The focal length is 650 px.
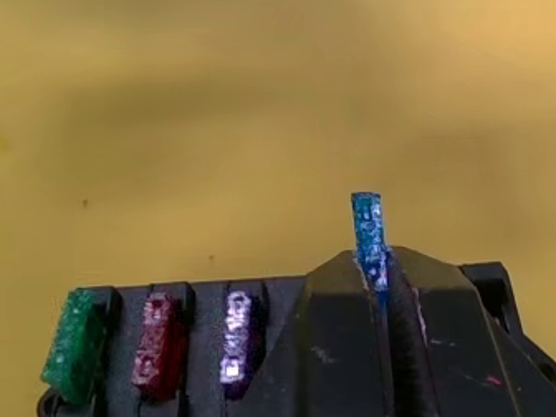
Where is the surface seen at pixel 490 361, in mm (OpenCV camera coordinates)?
(22, 16, 66)

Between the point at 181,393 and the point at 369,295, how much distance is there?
5.5cm

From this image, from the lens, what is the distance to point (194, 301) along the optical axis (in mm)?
131

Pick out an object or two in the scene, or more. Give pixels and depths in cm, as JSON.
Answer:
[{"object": "blue fuse", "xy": [366, 237], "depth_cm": 10.3}]

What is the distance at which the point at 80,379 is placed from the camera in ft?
0.383

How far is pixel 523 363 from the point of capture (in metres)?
0.067

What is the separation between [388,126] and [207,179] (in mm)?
56

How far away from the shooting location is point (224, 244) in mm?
172

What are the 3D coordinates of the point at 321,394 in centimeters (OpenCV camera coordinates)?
(0.4, 1.8, 6.3)

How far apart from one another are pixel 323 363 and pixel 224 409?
56 millimetres

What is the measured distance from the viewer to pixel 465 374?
0.213ft

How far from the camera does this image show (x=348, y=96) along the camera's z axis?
0.201m

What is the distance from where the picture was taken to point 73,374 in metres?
0.115

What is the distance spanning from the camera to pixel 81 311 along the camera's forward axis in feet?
0.402

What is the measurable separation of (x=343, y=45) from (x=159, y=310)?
0.406 feet
